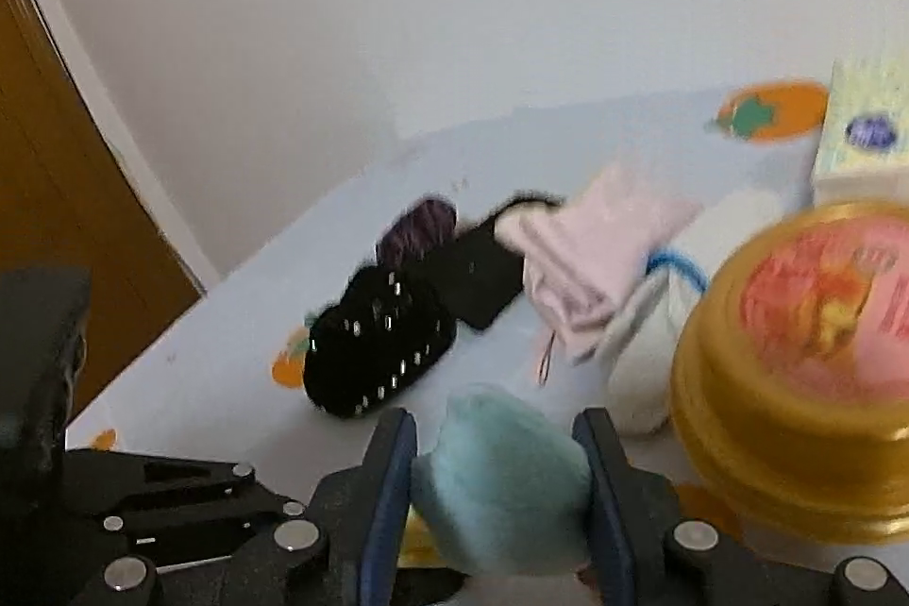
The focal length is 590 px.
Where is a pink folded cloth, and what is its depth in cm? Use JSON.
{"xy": [602, 244], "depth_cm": 21.9}
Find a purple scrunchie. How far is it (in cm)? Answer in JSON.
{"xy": [423, 230], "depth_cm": 35.9}
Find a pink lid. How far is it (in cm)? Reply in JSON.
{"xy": [862, 362], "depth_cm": 12.1}
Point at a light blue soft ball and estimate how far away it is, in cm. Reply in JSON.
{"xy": [498, 499], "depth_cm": 10.0}
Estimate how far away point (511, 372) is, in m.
0.26
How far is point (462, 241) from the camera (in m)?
0.35
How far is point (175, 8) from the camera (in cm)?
76.5
